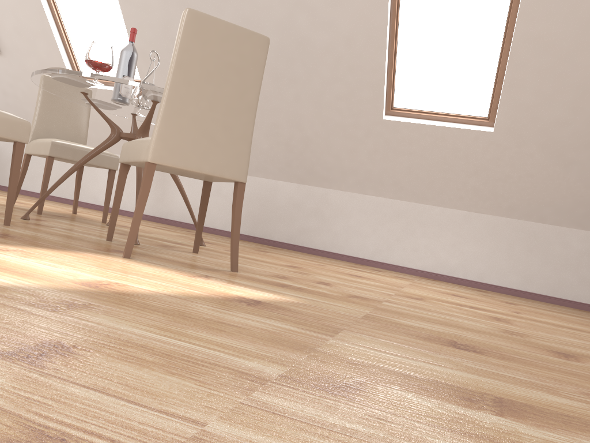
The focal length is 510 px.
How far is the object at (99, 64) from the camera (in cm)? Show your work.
Endpoints: (93, 41), (93, 70)
Actual size ≈ 14.5 cm
Apparent size = 70 - 41 = 29 px
Distance from the camera = focal length × actual size / apparent size = 510 × 14.5 / 29 = 255.0 cm
